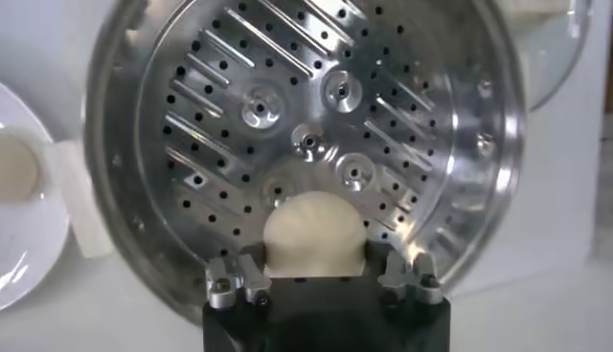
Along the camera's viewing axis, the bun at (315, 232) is 0.231m out.
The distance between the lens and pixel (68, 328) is 0.414m.
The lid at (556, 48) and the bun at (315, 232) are 0.483m apart.
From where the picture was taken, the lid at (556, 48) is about 0.457m away.
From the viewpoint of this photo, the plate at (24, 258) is 0.381m away.
